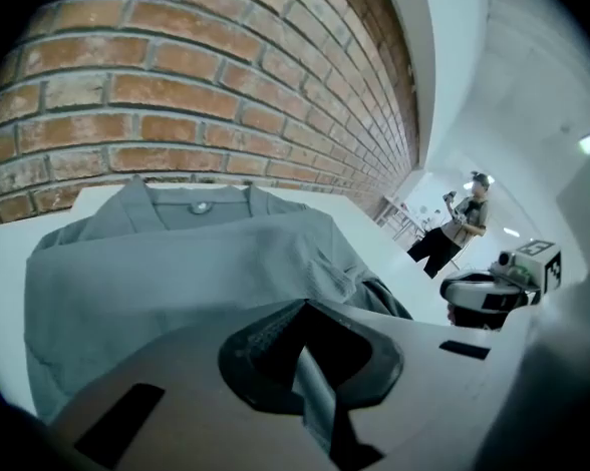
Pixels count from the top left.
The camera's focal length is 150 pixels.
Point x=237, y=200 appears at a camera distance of 268 mm.
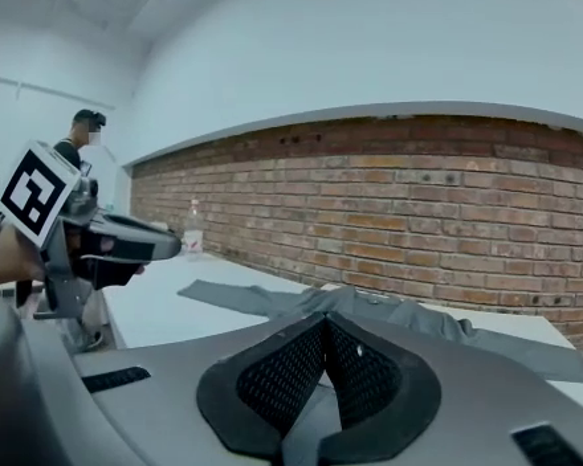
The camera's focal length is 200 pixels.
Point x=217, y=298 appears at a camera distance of 628 mm.
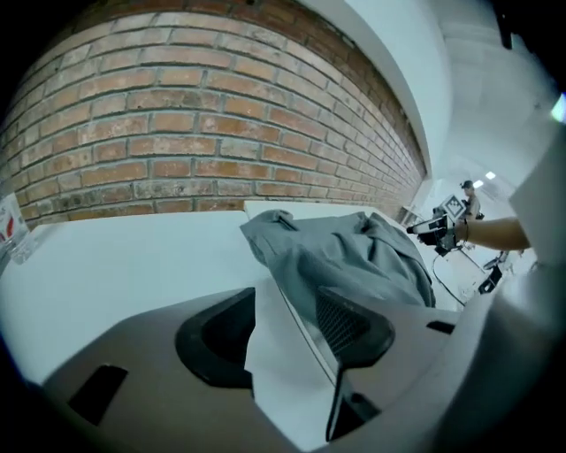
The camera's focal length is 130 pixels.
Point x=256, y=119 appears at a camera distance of 311 mm.
